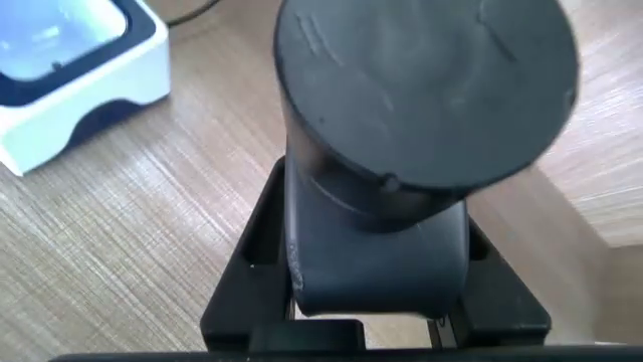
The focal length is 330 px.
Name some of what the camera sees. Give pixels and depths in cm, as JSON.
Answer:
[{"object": "black can", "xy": [422, 91], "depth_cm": 4.4}]

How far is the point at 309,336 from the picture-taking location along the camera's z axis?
0.208 feet

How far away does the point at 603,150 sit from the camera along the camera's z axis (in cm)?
35.5

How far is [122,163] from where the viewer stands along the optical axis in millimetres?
220

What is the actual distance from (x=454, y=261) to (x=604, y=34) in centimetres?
35.8

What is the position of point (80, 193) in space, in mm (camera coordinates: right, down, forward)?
(-151, 9, 206)

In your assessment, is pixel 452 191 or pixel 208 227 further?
pixel 208 227

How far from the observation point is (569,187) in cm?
40.0

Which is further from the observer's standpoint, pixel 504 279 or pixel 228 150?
pixel 228 150

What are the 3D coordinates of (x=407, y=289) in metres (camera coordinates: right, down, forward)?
(0.018, 0.023, 0.069)

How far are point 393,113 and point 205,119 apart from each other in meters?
0.235

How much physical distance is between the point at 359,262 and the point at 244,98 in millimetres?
232

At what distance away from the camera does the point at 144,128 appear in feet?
0.763

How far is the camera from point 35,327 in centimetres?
17.8

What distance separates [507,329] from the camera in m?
0.070

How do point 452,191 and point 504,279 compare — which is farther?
point 504,279

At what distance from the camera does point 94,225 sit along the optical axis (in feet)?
0.667

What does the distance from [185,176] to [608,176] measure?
0.440 m
